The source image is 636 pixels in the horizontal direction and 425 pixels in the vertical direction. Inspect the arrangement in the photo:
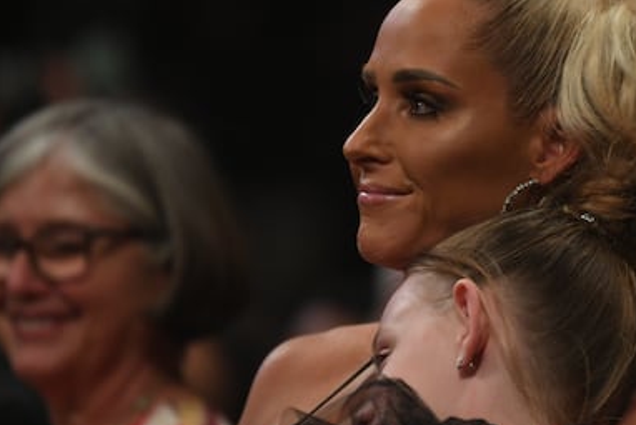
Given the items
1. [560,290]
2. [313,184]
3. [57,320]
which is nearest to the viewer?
[560,290]

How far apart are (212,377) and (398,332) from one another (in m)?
5.47

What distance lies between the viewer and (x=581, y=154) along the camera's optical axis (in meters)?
5.59

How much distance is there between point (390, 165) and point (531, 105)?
0.21 metres

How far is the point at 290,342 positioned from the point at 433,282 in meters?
0.95

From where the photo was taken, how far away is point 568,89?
5.59 metres

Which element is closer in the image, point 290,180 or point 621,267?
point 621,267

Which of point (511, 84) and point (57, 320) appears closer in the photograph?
point (511, 84)

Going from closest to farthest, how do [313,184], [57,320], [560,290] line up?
[560,290] < [57,320] < [313,184]

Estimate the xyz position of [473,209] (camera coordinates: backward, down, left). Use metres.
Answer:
(-5.54, 0.00, -0.20)

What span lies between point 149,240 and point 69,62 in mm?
7892

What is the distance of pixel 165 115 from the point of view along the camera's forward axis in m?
8.18

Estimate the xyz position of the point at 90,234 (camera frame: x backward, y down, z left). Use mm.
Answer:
(-7774, 40, 416)

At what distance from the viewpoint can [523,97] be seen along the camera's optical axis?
18.4ft

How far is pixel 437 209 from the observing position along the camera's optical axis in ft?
18.2

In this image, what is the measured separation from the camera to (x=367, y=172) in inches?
221

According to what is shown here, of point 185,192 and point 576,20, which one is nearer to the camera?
point 576,20

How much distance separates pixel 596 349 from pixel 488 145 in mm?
547

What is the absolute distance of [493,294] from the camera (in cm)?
498

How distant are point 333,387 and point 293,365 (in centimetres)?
13

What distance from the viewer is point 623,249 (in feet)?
17.7

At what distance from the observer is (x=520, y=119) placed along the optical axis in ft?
18.3

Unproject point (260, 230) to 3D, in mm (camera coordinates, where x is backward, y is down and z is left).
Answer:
(-17422, 75, 236)
